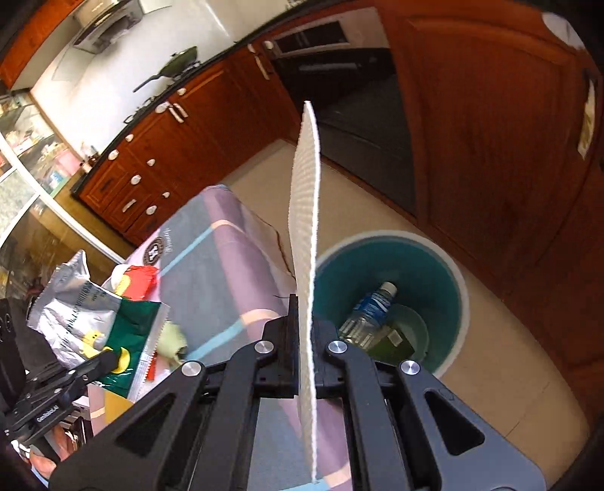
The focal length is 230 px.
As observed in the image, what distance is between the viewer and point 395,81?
33.9 centimetres

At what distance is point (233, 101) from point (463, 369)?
1.619 metres

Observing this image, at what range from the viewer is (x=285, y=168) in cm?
131.6

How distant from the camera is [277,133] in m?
1.407

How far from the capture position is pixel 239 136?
1.310 metres

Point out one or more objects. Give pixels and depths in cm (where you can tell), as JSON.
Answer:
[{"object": "teal bin", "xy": [445, 272], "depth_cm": 25.8}, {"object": "plastic bottle", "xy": [367, 310], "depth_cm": 36.5}, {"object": "white paper towel", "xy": [305, 212]}]

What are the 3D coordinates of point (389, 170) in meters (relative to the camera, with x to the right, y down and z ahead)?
(0.271, -0.217, 0.631)

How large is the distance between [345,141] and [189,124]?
0.938 metres

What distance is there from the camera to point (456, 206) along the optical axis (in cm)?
44.4

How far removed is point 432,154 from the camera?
1.329ft

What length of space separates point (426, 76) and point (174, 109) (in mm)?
1262

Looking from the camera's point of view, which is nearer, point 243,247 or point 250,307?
point 250,307

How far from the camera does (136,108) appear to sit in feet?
3.521

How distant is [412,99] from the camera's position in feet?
1.115

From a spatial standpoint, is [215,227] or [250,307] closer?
[250,307]

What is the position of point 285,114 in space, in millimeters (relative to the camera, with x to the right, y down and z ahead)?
(-62, -626, 1002)

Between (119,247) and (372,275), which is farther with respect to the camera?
(119,247)

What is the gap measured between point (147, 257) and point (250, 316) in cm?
37.1
